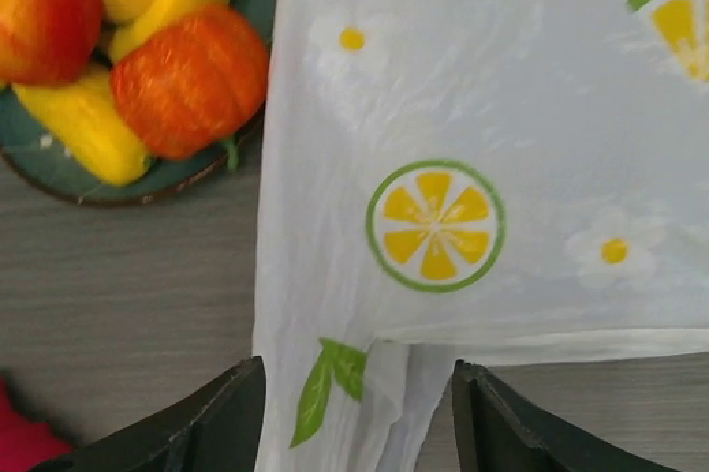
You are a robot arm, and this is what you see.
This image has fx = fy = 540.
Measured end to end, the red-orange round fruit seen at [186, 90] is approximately 74 mm.
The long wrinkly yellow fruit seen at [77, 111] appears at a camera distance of 276 mm.
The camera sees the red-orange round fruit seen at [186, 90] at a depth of 236 mm.
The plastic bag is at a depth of 245 mm.
